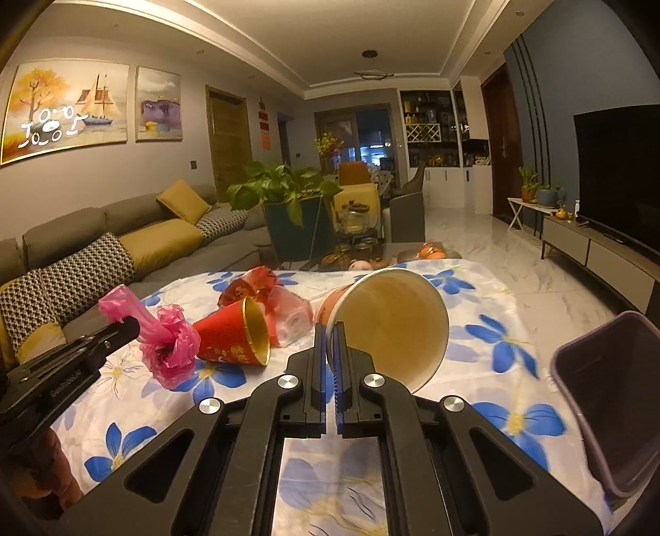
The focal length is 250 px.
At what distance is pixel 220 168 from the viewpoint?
268.7cm

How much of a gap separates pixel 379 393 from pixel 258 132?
4.155 m

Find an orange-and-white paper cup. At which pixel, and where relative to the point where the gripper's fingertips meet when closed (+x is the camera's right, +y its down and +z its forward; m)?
[392,325], offset (0.037, -0.003, 0.020)

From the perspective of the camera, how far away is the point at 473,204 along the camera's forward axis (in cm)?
381.5

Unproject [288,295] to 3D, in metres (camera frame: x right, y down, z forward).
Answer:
(-0.054, 0.033, 0.336)

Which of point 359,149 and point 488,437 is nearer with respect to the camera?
point 488,437

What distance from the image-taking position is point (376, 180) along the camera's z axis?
10.364ft

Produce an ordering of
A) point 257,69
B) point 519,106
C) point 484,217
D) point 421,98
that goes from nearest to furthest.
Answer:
point 519,106, point 257,69, point 484,217, point 421,98

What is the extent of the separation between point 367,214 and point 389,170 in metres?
4.009

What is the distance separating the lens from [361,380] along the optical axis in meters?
0.080

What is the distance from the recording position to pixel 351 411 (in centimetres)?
7.0

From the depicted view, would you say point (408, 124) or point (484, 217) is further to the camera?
point (408, 124)

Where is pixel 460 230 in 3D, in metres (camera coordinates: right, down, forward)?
(1.609, -0.484, 2.814)

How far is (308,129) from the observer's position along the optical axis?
15.376 feet

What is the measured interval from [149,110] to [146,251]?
4.622ft

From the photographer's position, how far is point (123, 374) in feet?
0.775

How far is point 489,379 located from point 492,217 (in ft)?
13.245

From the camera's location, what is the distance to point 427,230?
2.966m
